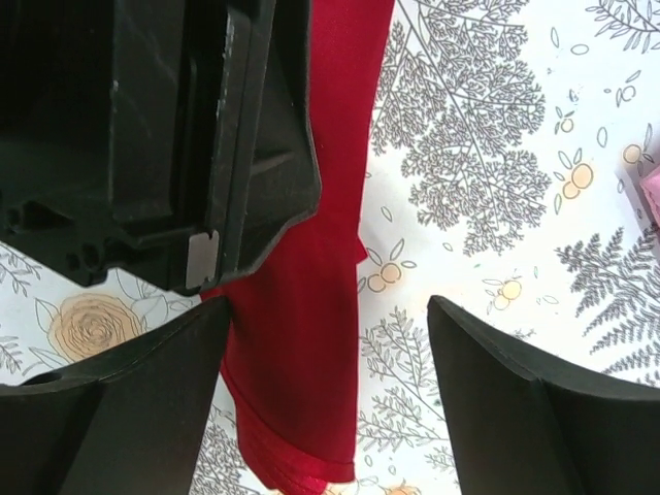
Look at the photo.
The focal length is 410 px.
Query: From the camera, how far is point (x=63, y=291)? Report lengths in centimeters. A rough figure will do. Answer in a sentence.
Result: In this image, the depth of point (x=63, y=291) is roughly 17 cm.
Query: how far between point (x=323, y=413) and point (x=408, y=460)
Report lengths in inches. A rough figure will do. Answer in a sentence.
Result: Point (x=323, y=413) and point (x=408, y=460) sit about 4 in from each other.
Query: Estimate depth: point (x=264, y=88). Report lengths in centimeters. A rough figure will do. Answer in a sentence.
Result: From the lens, point (x=264, y=88) is about 10 cm away.
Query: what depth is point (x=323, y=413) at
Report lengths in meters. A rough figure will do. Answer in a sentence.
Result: The range from the camera to point (x=323, y=413) is 0.16 m.
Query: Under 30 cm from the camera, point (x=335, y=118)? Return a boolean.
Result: True
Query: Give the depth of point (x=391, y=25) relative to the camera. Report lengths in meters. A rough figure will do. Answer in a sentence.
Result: In camera coordinates, point (x=391, y=25) has a depth of 0.15 m.
